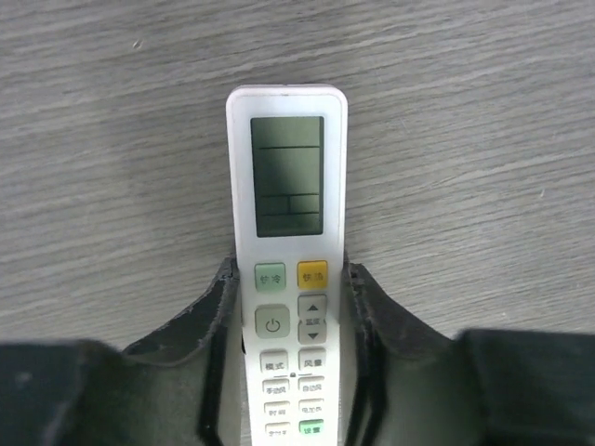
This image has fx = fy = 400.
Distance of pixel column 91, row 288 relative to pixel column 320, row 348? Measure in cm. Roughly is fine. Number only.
9
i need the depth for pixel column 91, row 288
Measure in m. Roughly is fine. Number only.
0.15
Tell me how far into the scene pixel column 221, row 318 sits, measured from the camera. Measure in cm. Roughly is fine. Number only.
10
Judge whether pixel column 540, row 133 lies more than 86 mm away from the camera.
yes
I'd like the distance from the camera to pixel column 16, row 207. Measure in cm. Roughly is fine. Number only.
14
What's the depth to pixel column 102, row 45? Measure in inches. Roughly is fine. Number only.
5
